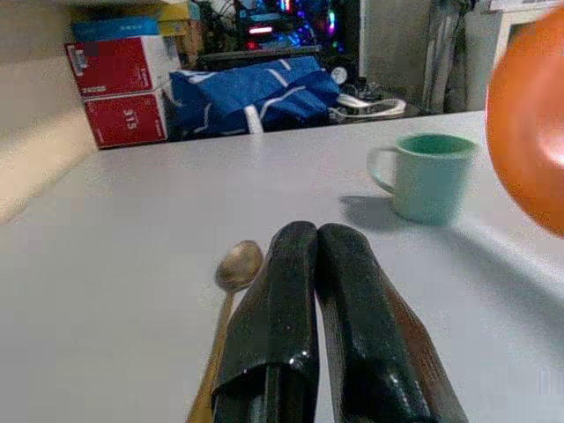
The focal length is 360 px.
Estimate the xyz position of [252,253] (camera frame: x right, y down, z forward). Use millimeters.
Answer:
(-32, 42, 346)

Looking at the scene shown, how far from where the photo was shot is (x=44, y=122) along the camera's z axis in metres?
0.595

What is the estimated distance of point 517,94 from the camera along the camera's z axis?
328 mm

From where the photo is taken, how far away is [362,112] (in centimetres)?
83.6

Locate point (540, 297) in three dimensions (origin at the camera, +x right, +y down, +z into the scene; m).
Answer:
(0.202, 0.069, 0.282)

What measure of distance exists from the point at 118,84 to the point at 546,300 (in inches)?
30.46

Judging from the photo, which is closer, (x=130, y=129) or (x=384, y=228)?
(x=384, y=228)

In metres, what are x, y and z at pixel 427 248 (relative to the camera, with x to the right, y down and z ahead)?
(0.139, 0.038, 0.351)

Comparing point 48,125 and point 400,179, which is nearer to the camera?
point 400,179

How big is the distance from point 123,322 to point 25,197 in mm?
367

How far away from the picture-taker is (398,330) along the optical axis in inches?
2.44

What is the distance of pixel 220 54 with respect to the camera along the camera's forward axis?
107.5cm

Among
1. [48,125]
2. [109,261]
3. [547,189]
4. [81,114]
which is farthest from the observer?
[81,114]

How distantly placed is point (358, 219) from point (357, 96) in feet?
1.945

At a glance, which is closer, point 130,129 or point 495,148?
point 495,148

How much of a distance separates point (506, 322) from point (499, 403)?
7.1 cm

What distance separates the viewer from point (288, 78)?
76.8cm

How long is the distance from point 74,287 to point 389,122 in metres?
0.651

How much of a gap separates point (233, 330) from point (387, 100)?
0.881m

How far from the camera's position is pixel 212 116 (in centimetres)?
75.4

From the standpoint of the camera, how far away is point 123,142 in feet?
2.529

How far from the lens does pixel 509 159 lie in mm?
336

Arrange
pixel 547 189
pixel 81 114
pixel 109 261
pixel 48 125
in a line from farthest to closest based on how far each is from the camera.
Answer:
1. pixel 81 114
2. pixel 48 125
3. pixel 109 261
4. pixel 547 189
